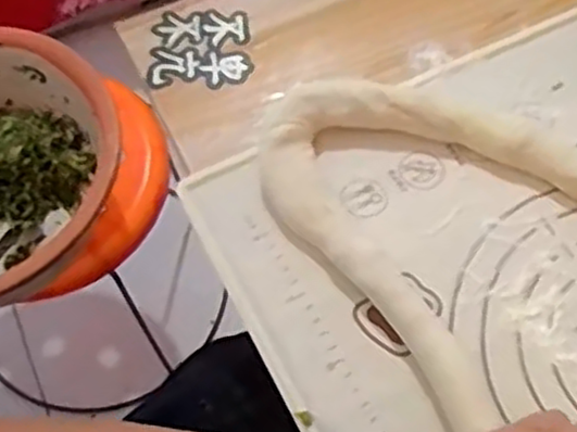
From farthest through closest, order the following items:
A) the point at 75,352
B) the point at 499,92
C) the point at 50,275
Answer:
the point at 75,352, the point at 50,275, the point at 499,92

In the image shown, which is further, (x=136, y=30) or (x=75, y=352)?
(x=75, y=352)

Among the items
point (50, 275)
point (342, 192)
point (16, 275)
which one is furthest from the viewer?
point (50, 275)

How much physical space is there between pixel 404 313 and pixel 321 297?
2.21 inches

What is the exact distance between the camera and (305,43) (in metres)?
0.572

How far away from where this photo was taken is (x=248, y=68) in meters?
0.565

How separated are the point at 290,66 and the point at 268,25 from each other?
0.148ft

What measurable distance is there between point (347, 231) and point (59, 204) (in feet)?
1.320

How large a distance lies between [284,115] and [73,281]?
341mm

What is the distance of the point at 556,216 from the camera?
0.484 m

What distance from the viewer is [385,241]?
18.60 inches

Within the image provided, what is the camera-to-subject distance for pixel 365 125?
0.510 m

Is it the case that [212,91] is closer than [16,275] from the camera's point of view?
Yes

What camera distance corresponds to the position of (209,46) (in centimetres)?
57.4

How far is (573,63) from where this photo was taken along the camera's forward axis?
1.802 feet

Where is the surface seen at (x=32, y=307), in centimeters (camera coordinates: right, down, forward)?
(-33.3, 11.9, 100.7)

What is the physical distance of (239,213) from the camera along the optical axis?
0.494m

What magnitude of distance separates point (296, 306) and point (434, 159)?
0.460 ft

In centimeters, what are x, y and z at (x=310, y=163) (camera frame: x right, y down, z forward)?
(1.4, -3.4, 50.2)

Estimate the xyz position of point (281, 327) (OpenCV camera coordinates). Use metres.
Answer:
(-0.004, 0.066, 0.453)

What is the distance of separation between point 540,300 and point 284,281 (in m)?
0.154

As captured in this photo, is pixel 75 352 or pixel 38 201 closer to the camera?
pixel 38 201

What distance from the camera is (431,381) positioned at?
16.86 inches
